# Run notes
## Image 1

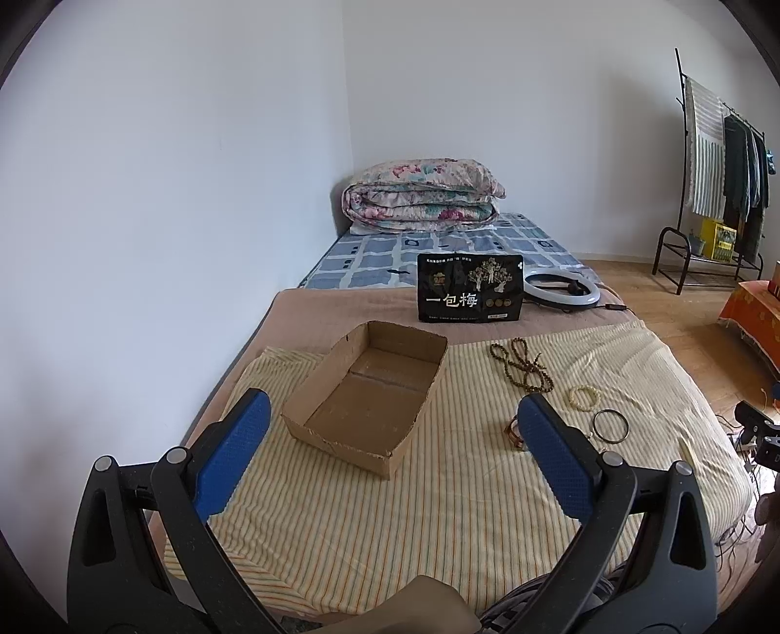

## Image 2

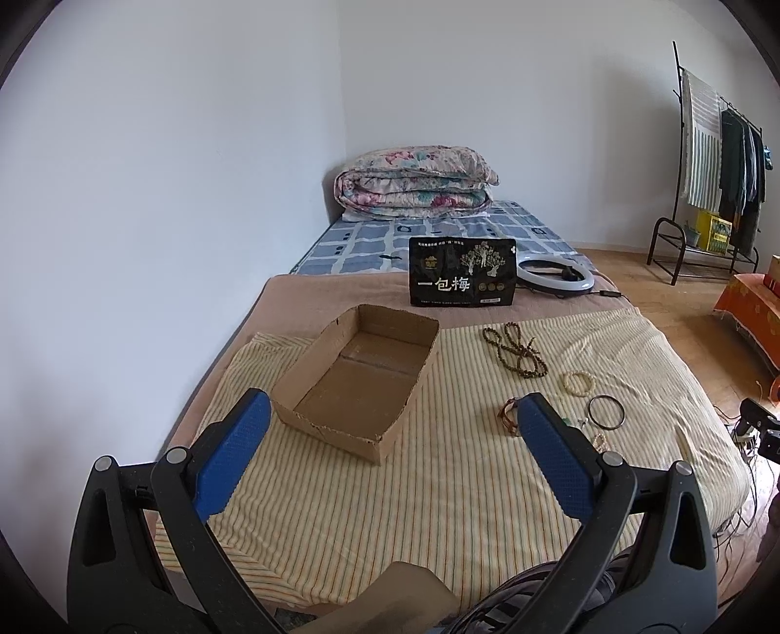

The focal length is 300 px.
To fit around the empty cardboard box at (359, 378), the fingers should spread 17.4 cm.
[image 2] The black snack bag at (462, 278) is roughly 15.0 cm across.
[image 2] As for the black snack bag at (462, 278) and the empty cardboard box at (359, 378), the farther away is the black snack bag.
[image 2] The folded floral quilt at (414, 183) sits 125.2 cm from the camera.
